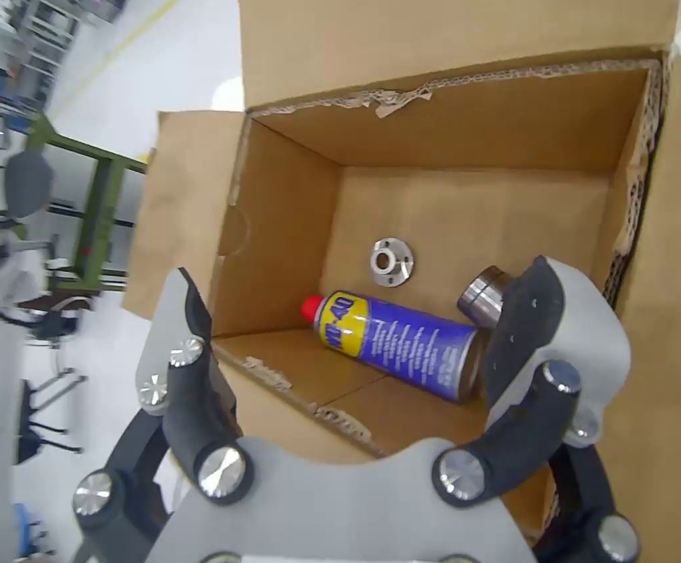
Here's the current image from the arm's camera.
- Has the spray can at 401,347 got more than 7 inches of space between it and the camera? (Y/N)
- Y.
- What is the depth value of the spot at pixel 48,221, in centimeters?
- It's about 145.8 centimeters away.
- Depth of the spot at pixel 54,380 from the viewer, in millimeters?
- Somewhere near 2603 millimeters.
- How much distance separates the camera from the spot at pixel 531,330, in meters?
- Roughly 0.080 meters.
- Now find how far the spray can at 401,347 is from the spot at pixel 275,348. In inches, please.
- Roughly 5.2 inches.
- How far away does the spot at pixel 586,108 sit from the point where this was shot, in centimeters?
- The depth is 15.5 centimeters.
